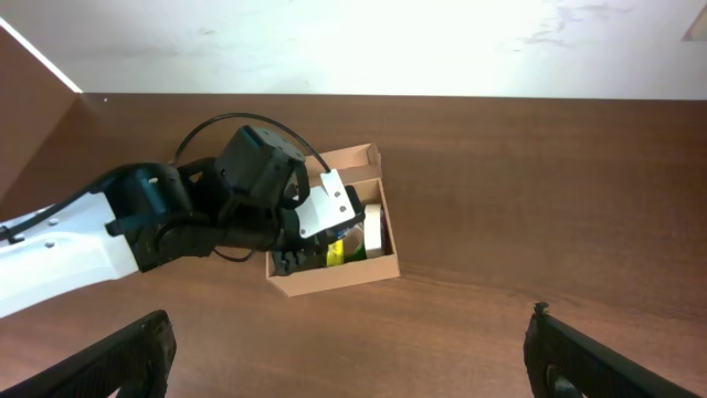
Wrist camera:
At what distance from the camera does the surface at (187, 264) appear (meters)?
0.675

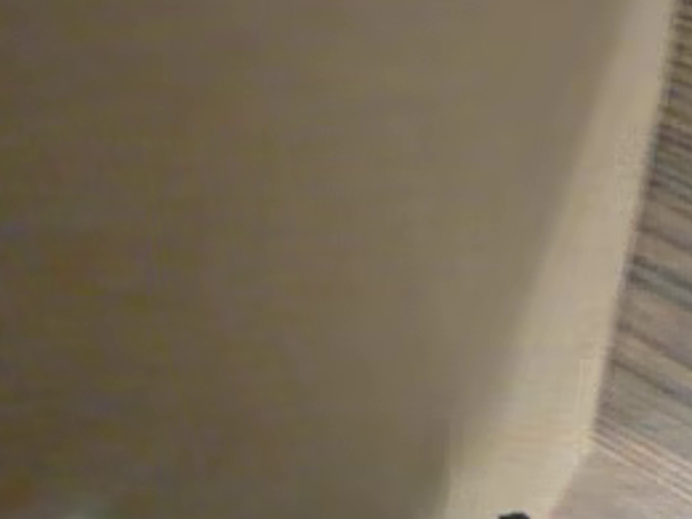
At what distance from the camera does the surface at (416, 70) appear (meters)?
0.108

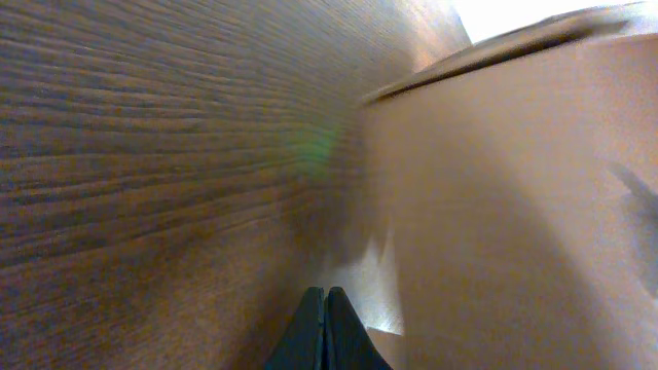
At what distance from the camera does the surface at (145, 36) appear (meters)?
0.101

